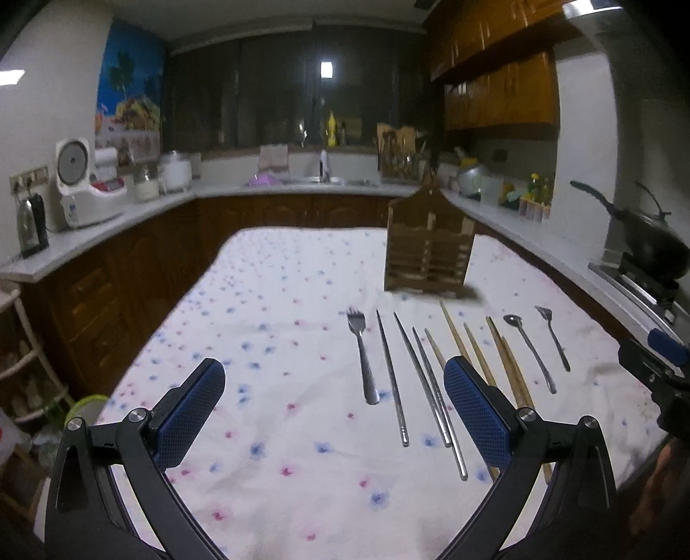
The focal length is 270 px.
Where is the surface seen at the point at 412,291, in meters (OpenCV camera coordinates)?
(0.141, 0.014, 0.449)

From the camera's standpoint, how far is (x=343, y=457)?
0.614 feet

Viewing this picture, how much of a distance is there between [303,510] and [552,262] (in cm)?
74.8

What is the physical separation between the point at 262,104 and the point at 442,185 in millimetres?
1560

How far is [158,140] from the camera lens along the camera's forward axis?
5.560 feet

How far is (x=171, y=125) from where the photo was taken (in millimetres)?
1729

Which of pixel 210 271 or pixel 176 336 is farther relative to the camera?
pixel 210 271

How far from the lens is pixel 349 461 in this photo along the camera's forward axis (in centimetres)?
18.4

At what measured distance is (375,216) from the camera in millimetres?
1433

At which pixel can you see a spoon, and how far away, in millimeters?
(513, 319), 361 millimeters

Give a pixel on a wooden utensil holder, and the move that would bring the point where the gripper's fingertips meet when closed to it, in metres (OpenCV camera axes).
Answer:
[427, 249], offset (0.153, -0.089, 0.277)

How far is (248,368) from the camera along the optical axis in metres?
0.28

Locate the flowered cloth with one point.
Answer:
(267, 345)

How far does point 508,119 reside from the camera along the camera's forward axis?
92.6 centimetres

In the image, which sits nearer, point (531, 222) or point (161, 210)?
point (531, 222)

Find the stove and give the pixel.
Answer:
(647, 284)

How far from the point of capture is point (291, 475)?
0.17m

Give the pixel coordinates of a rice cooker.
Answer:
(82, 189)

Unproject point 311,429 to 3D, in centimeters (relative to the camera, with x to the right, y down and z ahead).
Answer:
(-1.8, 13.1, 21.2)

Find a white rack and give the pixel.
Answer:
(22, 353)

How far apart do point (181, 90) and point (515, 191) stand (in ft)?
8.77

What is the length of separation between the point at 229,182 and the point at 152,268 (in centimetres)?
108.0

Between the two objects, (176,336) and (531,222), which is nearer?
(176,336)
